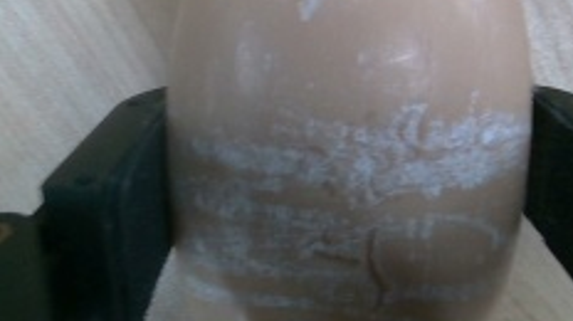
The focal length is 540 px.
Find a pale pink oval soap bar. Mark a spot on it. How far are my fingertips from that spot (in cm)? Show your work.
Where the fingertips would meet: pixel (365, 137), depth ≈ 11.2 cm
Pale pink oval soap bar: pixel (351, 90), depth ≈ 6.3 cm
Ahead = object depth - fingertip depth = 6.3 - 11.2 = -4.9 cm
Right of the fingertips ≈ -0.5 cm
Down from the fingertips ≈ -0.8 cm
Straight-line distance = √(ahead² + right² + down²) = √((-4.9)² + (-0.5)² + (-0.8)²) = 5.0 cm
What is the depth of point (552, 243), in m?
0.079
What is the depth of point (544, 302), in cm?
11.1
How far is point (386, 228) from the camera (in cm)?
6.8
